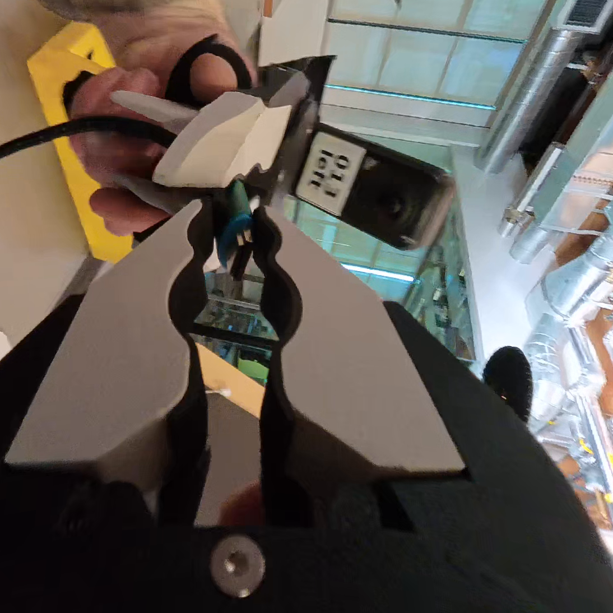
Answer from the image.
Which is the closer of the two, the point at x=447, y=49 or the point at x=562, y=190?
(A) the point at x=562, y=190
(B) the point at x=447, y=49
(A) the point at x=562, y=190

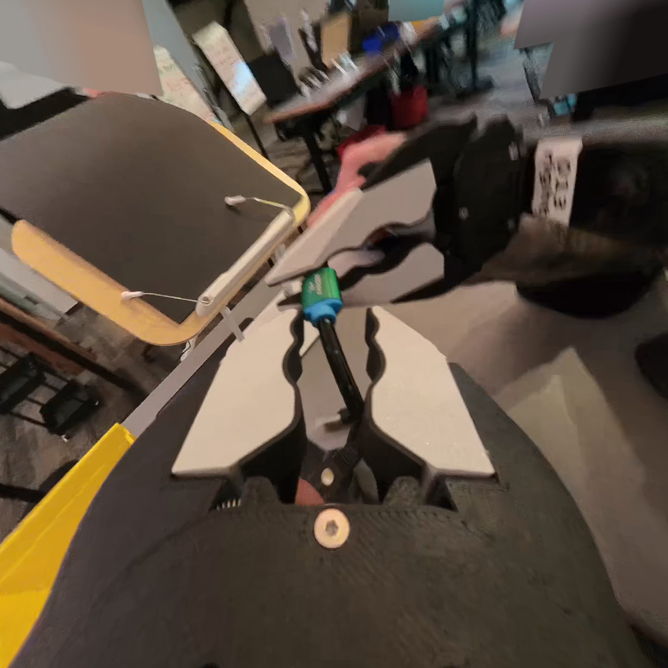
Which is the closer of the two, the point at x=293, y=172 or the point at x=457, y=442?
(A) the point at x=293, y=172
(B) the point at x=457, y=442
(B) the point at x=457, y=442

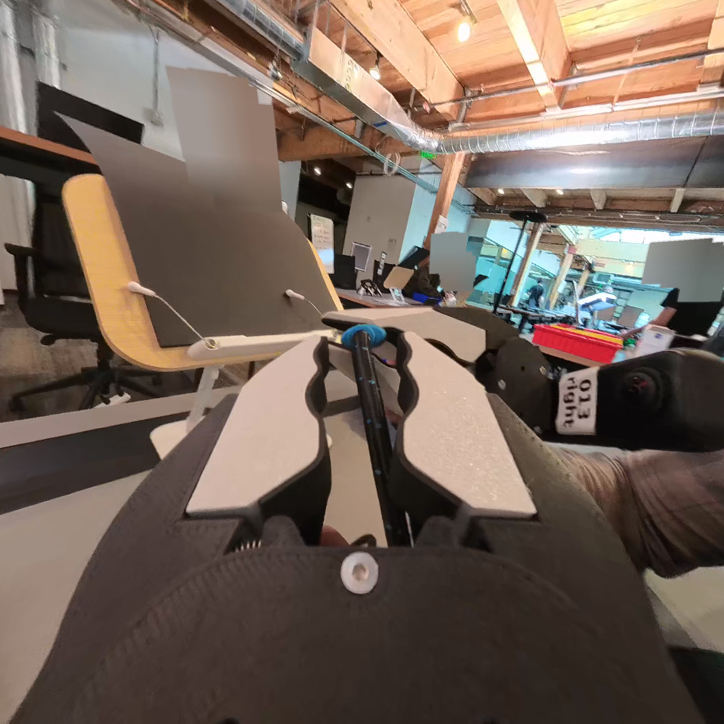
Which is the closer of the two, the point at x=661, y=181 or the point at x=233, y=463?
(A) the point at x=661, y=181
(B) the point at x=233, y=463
(B) the point at x=233, y=463

